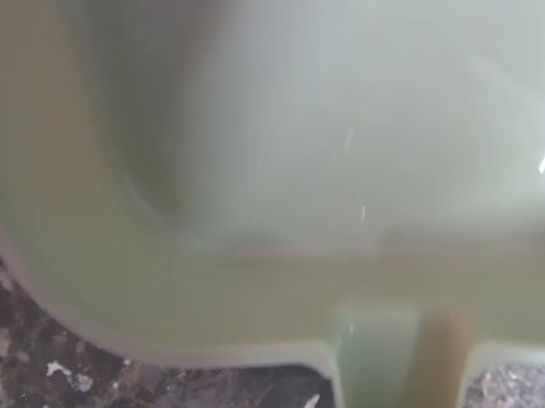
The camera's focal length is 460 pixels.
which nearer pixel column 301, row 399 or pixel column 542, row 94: Pixel column 542, row 94.
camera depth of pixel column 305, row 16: 8.3 cm.
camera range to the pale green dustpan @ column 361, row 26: 8.0 cm.
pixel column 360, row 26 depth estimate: 8.0 cm.
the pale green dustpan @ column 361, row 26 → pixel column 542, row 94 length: 3.5 cm.
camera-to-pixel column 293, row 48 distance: 8.6 cm.
